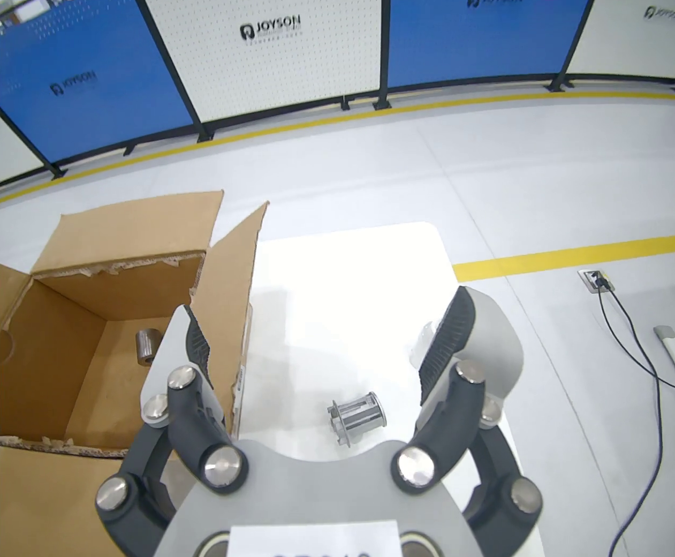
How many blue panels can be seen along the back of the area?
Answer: Two blue panels
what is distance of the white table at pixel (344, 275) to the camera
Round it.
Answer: 19 inches
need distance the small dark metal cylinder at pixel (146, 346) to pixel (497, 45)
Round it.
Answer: 113 inches
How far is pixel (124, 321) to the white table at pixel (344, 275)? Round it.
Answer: 16 inches
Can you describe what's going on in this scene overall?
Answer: A two-fingered gripper is held open above a white table with a grey metal part on it, next to an open cardboard box. The floor around it is pale with yellow lines, and blue and white panels bearing a company logo stand in the background.
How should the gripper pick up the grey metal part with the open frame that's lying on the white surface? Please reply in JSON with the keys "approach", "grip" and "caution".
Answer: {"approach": "come down from above with the jaws open on either side of the part", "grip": "close gently around its solid body", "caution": "avoid squeezing or snagging the thin protruding pieces"}
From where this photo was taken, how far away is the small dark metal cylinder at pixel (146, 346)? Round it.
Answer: 16 inches
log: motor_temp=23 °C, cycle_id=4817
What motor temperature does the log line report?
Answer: 23 °C
